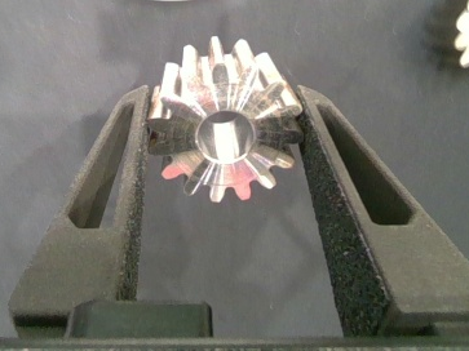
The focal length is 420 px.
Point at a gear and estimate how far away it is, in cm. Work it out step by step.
Position in the image: (226, 107)
Edge pixels: (225, 54), (225, 191)
Apparent span = 191 - 54 = 137 px
Real span ≈ 3.8 cm
Distance from the camera = focal length * real span / apparent span = 420 * 3.8 / 137 = 11.6 cm
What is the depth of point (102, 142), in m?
0.098
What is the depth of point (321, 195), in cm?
9.6
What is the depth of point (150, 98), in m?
0.118
